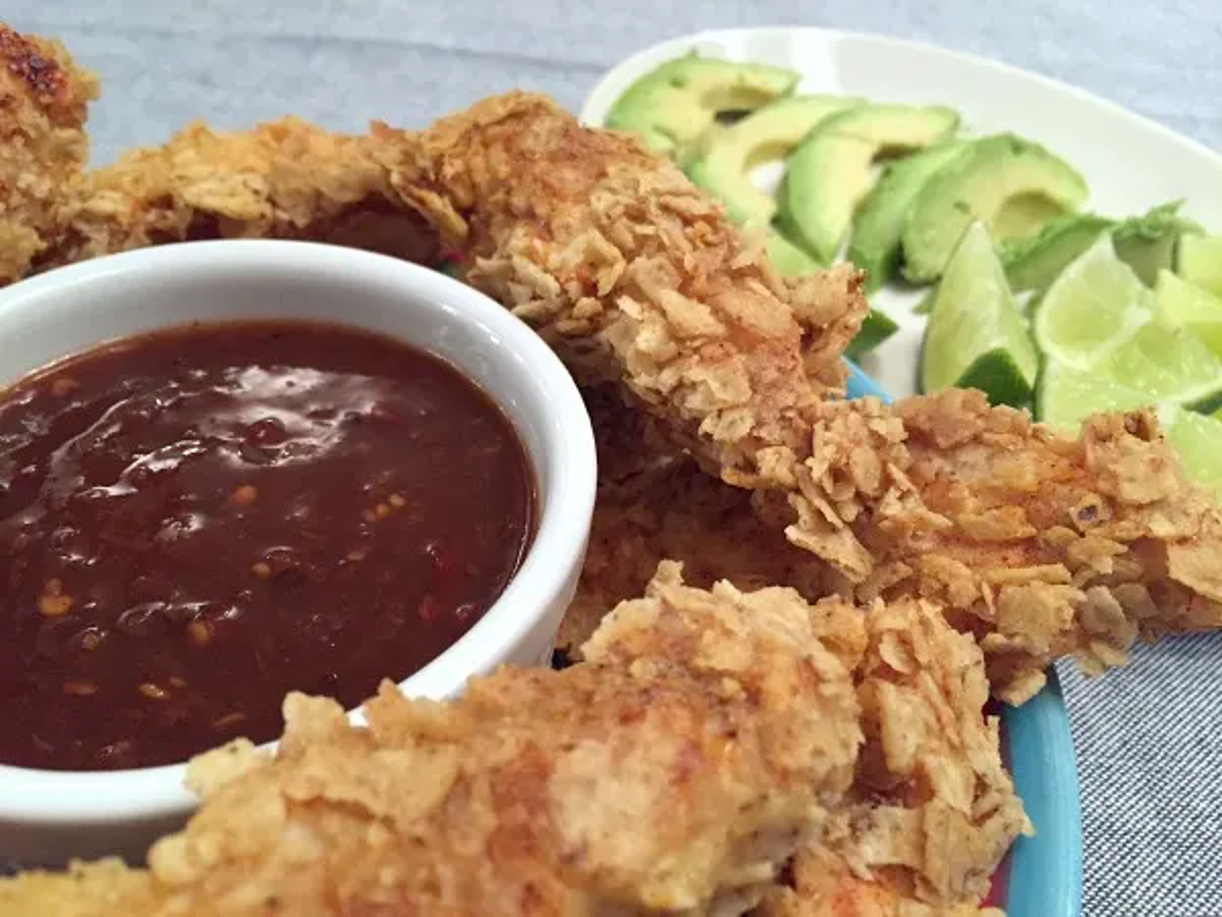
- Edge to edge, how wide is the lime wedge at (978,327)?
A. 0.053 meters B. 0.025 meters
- B. 0.025 meters
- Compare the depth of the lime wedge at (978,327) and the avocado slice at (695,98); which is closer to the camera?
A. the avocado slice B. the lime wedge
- B. the lime wedge
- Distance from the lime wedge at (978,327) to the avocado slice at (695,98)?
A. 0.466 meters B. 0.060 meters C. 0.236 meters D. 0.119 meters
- D. 0.119 meters
